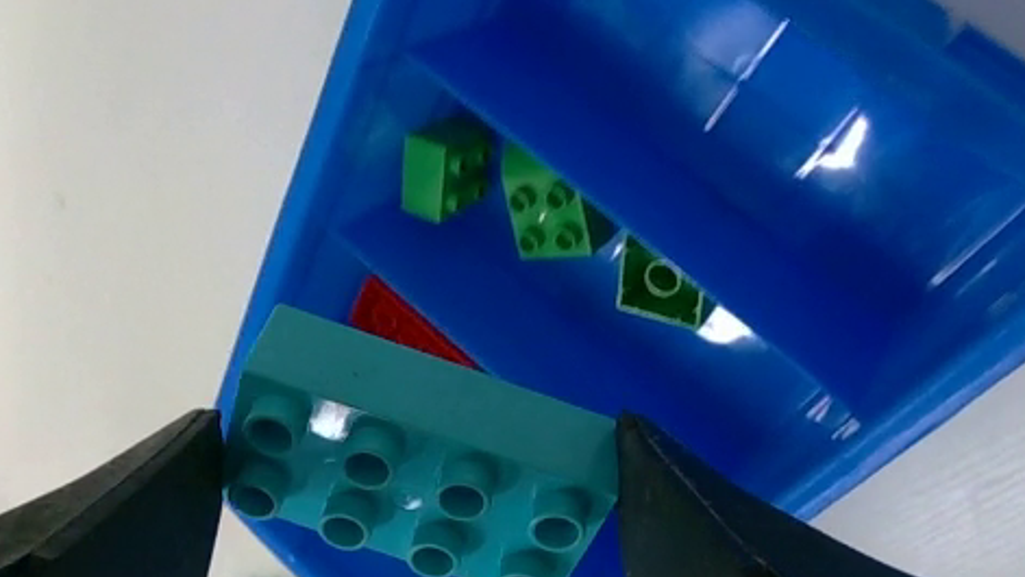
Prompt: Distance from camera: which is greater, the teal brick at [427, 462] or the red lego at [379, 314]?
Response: The red lego

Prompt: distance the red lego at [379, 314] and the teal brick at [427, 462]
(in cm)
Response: About 26.1 cm

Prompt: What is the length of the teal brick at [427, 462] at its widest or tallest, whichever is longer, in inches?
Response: About 2.4 in

